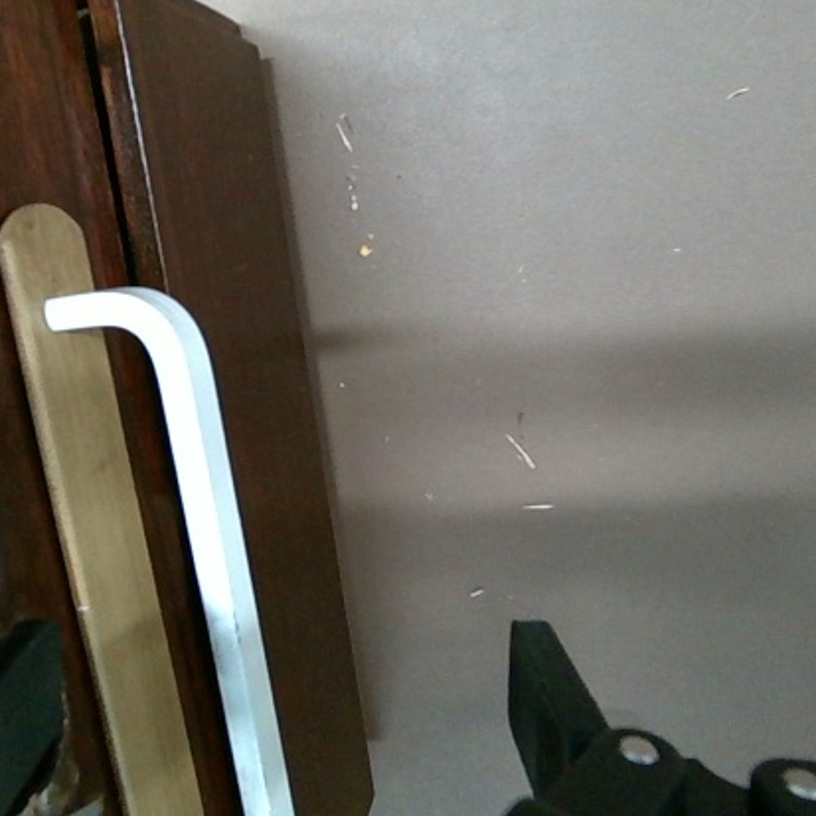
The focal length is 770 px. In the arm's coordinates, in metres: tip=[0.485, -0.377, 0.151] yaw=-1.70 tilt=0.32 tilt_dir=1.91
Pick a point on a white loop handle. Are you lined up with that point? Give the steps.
White loop handle: pixel (200, 520)
Going straight down, the gripper lands at: (418, 415)
Offset right in the image ≈ -0.022 m
Offset up in the image ≈ 0.022 m (as if seen from straight overhead; perspective puts the point's pixel below the landing spot)
Image right, in the arm's axes = (cos(yaw), sin(yaw)) = (cos(-1.70), sin(-1.70)) = (-0.129, -0.992)
Image up, in the arm's axes = (-sin(yaw), cos(yaw)) = (0.992, -0.129)
Move = offset right × image right + offset up × image up = -0.022 × (-0.129, -0.992) + 0.022 × (0.992, -0.129) = (0.025, 0.019) m
Target = tip + move = (0.485, -0.377) + (0.025, 0.019) = (0.510, -0.358) m
Distance to move = √(0.025² + 0.019²) = 0.031 m
Lined up (within 0.02 m)? 0.031 ≥ 0.02, so no
